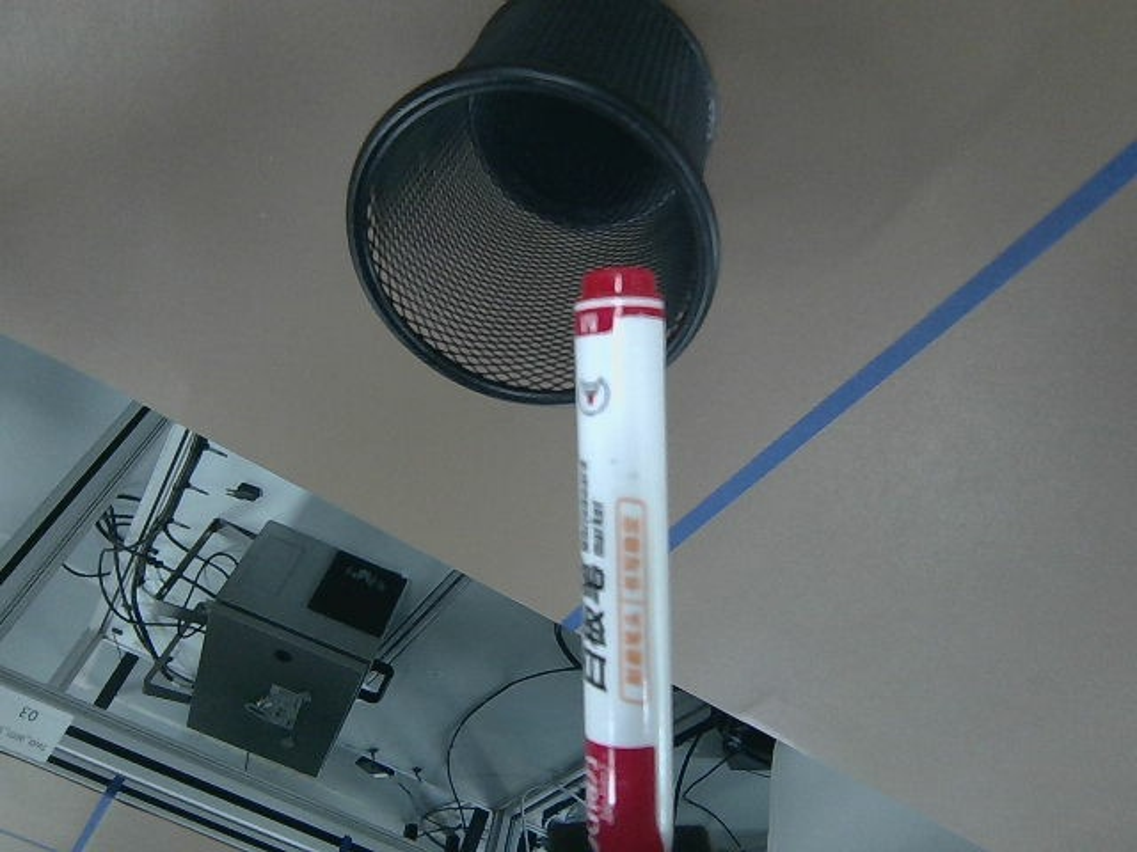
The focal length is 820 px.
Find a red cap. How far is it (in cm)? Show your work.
Pixel: (613, 279)
Edge pixels: (583, 283), (656, 281)
Size in the image = sqrt((656 - 583)**2 + (283 - 281)**2) = 73 px
Physical size ~ 1.1 cm
Distance = focal length * physical size / size in the image = 820 * 1.1 / 73 = 12.4 cm
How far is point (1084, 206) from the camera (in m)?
0.267
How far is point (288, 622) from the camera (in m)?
1.471
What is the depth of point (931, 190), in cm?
27.3
